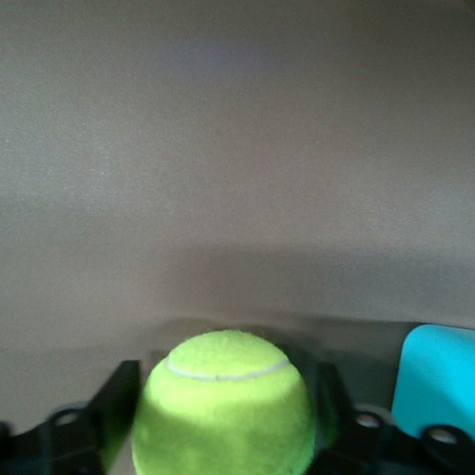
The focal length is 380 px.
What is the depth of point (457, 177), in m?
0.179
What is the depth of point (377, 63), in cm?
17.3
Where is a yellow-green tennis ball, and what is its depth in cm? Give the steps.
Pixel: (225, 406)
Edges: (139, 402), (309, 402)
Size in the image = 309 - 139 = 170 px
Physical size ≈ 6.2 cm
Depth = focal length * physical size / size in the image = 380 * 6.2 / 170 = 13.9 cm
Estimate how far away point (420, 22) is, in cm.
17.4
